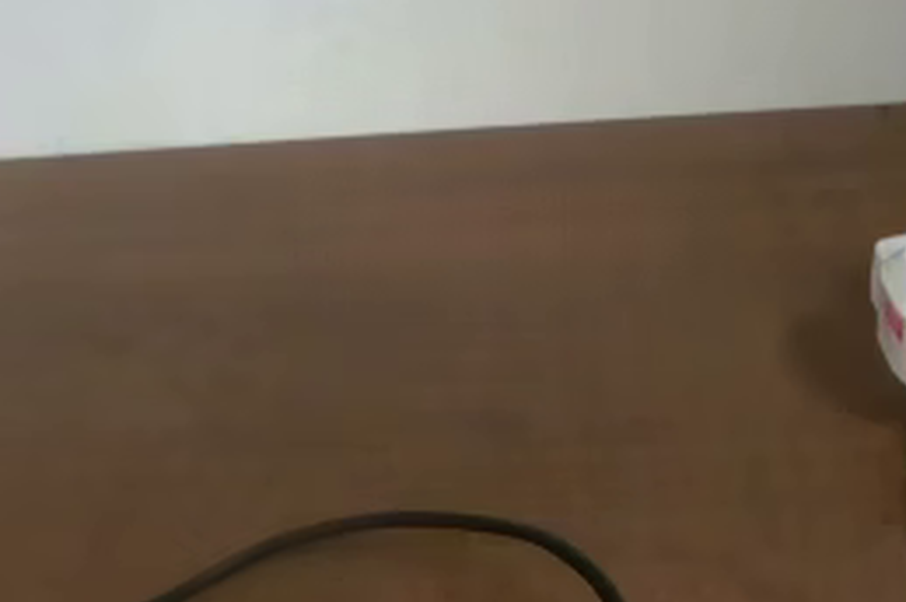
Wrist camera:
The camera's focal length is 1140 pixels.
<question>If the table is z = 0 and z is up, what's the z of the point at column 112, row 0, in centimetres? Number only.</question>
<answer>9</answer>
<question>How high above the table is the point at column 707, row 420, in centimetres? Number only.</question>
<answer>0</answer>
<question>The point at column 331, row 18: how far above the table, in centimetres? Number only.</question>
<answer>7</answer>
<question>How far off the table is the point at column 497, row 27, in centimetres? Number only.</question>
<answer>6</answer>
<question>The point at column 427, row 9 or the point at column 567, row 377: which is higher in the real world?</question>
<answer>point at column 427, row 9</answer>
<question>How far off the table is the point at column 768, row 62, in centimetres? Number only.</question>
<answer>3</answer>
